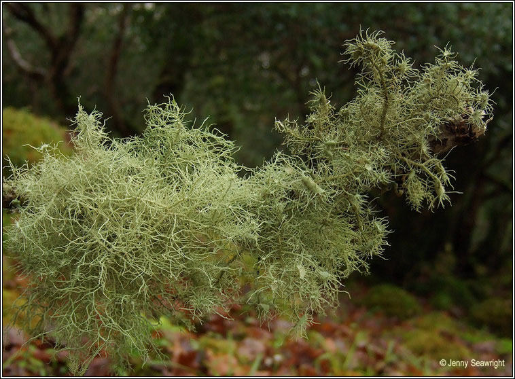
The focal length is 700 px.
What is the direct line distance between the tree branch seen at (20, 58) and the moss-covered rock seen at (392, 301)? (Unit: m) 2.50
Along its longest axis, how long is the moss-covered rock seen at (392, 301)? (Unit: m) 0.28
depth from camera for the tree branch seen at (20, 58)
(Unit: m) 4.06
